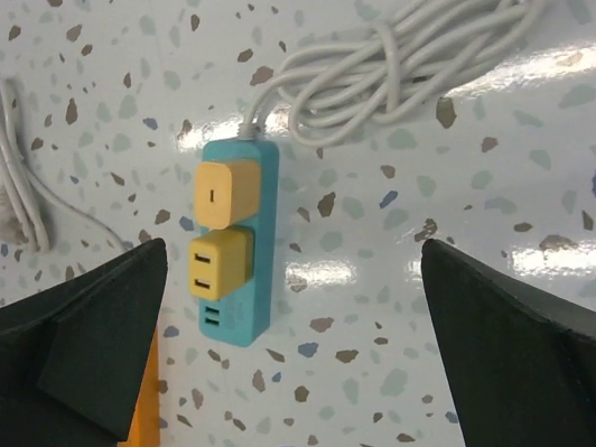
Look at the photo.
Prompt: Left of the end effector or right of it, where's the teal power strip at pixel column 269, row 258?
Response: left

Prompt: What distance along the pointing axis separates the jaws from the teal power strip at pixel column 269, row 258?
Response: 10.4 cm

